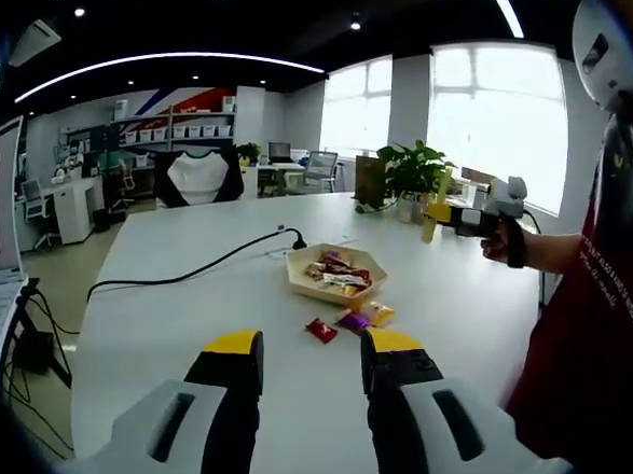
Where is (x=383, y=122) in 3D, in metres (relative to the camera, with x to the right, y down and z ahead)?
(0.956, -1.625, 2.833)

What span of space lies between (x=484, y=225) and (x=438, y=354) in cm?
21.3

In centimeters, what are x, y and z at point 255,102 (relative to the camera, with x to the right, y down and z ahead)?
(-135.4, -295.4, 424.6)

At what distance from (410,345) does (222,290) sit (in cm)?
38.1

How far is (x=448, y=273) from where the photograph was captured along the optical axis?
52.0 centimetres

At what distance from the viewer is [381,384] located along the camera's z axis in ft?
0.217

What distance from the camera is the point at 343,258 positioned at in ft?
1.740

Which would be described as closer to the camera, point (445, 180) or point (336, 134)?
point (445, 180)

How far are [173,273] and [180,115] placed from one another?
4.756m

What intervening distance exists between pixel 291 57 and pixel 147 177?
3.599m

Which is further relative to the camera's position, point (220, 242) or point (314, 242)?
point (314, 242)

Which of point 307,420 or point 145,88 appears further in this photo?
point 145,88

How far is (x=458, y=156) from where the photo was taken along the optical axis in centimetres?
203.8

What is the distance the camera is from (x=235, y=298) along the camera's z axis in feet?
1.238

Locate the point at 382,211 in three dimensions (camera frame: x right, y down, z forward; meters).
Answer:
(0.314, -0.120, 1.047)

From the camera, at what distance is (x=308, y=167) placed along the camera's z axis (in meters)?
2.912

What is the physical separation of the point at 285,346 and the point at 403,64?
3334 mm

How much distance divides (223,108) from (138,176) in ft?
7.456

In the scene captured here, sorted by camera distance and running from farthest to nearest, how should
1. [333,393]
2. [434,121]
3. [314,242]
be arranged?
[434,121], [314,242], [333,393]

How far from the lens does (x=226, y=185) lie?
1.052m

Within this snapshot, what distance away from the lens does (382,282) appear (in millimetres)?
423

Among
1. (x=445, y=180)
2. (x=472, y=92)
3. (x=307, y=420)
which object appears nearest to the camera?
(x=307, y=420)

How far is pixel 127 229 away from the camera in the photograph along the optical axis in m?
0.594
